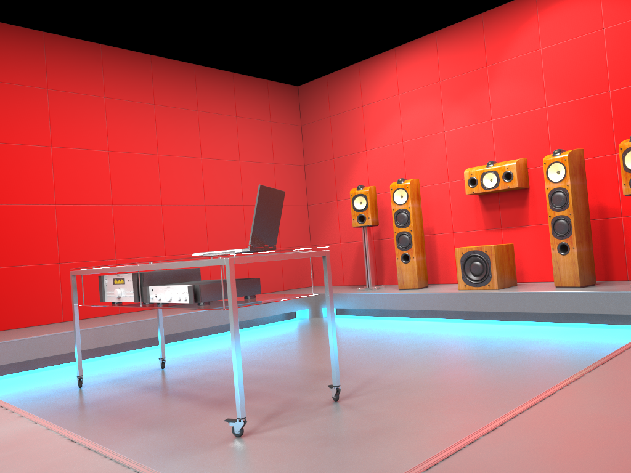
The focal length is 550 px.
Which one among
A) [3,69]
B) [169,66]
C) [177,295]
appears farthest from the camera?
[169,66]

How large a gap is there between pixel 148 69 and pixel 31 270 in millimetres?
2226

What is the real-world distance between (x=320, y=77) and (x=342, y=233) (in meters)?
1.89

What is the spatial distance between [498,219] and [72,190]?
381 centimetres

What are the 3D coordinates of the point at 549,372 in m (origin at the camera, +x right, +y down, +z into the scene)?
(1.13, 0.66, 2.64)

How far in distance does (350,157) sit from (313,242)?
3.86 feet

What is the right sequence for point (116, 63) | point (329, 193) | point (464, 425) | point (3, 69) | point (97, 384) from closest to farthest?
point (464, 425), point (97, 384), point (3, 69), point (116, 63), point (329, 193)

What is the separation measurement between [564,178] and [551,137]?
2.40 feet

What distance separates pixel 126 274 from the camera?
2741 mm

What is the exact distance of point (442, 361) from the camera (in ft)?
10.1

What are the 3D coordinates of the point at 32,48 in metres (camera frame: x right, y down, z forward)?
(-2.40, -1.59, 4.62)

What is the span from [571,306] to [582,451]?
3051 mm

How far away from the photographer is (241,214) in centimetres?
605

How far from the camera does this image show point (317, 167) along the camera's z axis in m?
6.63

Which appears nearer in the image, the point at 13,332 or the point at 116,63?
the point at 13,332

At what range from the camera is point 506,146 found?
493 centimetres

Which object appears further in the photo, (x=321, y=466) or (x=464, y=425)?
(x=464, y=425)

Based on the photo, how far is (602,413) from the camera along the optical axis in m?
1.25

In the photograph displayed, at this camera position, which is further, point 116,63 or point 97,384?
point 116,63

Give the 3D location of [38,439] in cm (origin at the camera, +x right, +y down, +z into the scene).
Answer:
(-71, 52, 140)

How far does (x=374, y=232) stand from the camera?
604cm

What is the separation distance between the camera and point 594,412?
1.26 meters

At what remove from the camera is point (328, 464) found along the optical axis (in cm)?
173
